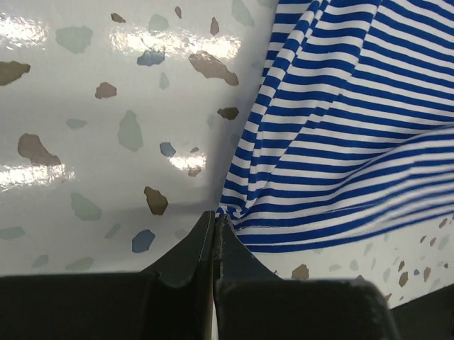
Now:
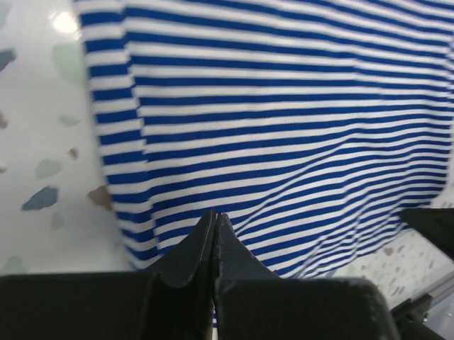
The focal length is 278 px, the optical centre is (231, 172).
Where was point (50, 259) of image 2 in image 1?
[157, 120]
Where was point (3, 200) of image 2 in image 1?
[123, 50]
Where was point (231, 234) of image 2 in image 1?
on the gripper
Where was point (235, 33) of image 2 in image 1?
out of view
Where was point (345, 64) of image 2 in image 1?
out of view
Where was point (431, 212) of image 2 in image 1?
out of view
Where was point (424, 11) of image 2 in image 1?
out of view
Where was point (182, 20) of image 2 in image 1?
out of view
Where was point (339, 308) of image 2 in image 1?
on the gripper
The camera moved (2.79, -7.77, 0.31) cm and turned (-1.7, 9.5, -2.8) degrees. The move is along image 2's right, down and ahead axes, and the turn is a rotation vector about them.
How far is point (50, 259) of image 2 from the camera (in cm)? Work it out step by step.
In image 1: (157, 120)
Lens distortion: small
Corrected for the turn = (157, 120) rotated by (1.7, -9.5, 2.8) degrees = (107, 103)
Shift in y = 103 - 259 = -156 px
Pixels from centre = 103 - 172 = -69 px
Depth = (focal length * move down - pixels from centre * move ahead) / shift = (278 * (-7.77) - (-69) * 0.31) / (-156) = (-2160.06 - (-21.39)) / (-156) = -2138.67 / (-156) = 13.7 cm
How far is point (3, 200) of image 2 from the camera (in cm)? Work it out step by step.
In image 1: (123, 50)
Lens distortion: small
Corrected for the turn = (123, 50) rotated by (1.7, -9.5, 2.8) degrees = (71, 22)
Shift in y = 22 - 200 = -178 px
Pixels from centre = 22 - 172 = -150 px
Depth = (focal length * move down - pixels from centre * move ahead) / shift = (278 * (-7.77) - (-150) * 0.31) / (-178) = (-2160.06 - (-46.5)) / (-178) = -2113.56 / (-178) = 11.9 cm
